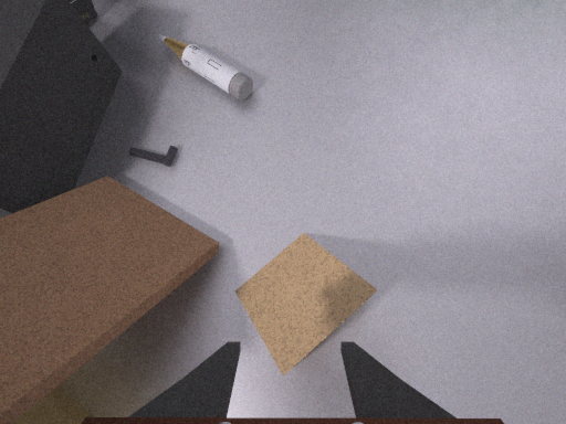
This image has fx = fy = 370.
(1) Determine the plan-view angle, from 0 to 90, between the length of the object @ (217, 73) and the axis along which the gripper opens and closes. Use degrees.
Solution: 39
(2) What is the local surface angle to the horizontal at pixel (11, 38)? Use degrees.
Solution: 0
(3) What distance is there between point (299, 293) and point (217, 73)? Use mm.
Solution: 181
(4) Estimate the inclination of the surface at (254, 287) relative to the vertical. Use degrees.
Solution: 47
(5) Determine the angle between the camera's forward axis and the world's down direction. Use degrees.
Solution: 20
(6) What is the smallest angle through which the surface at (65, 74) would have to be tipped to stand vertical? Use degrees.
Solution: 0
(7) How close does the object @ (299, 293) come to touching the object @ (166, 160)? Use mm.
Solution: 107
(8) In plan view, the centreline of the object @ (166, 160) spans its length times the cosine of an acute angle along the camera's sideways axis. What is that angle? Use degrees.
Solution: 18
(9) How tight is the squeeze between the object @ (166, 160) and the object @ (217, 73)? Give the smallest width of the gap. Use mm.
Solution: 59
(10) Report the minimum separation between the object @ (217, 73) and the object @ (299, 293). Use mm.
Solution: 118
